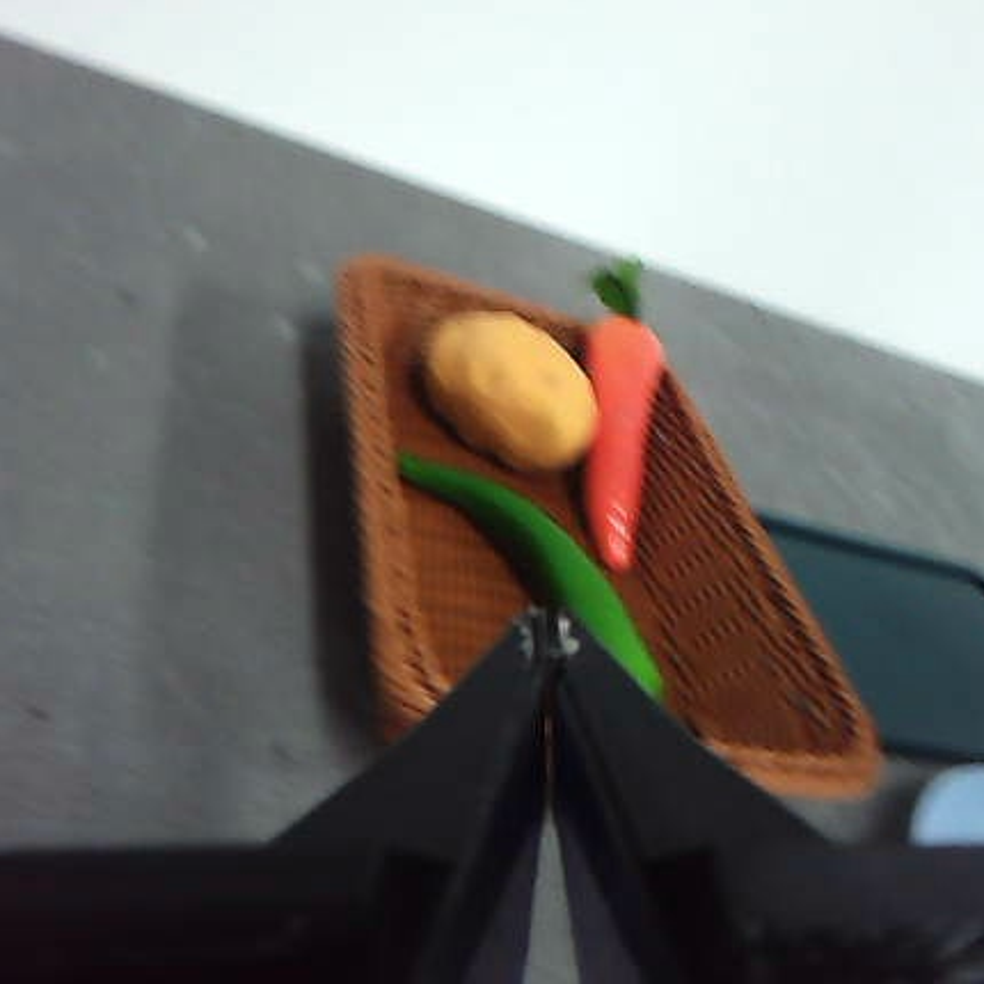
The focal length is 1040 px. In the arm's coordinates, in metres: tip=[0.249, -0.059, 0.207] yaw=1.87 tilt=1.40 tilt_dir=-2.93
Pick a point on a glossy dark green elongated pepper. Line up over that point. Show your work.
Glossy dark green elongated pepper: at (536, 543)
Spot straight below the gripper: below the image
Gap right in the image: about 0.072 m
Gap up in the image: about 0.249 m
Image right, in the arm's axes = (cos(yaw), sin(yaw)) = (cos(1.87), sin(1.87)) = (-0.295, 0.956)
Image up, in the arm's axes = (-sin(yaw), cos(yaw)) = (-0.956, -0.295)
Move = gap right * image right + gap up * image up = 0.072 * (-0.295, 0.956) + 0.249 * (-0.956, -0.295) = (-0.259, -0.005) m
New position = tip + move = (0.249, -0.059) + (-0.259, -0.005) = (-0.010, -0.064) m
Length of the move = sqrt((-0.259)^2 + (-0.005)^2) = 0.259 m
Already lined up (within 0.02 m)? 0.259 >= 0.02, so no
